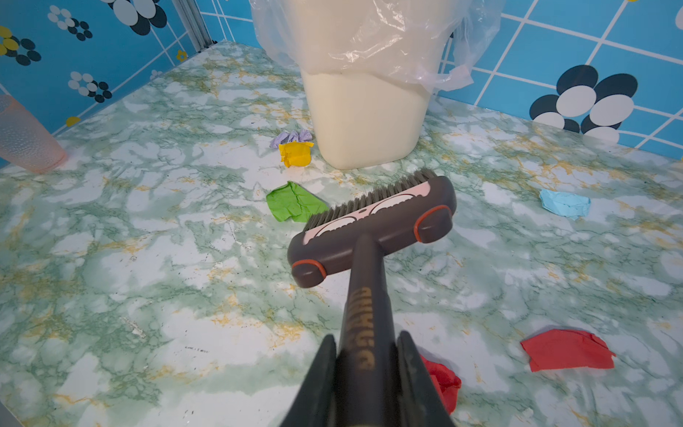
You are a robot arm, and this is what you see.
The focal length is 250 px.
What is the depth value of point x=204, y=295?
13.0 inches
What is the distance between the camera and the green scrap at x=293, y=202?
15.1 inches
How far into the scene is point x=395, y=39, counting from the camera?
9.2 inches
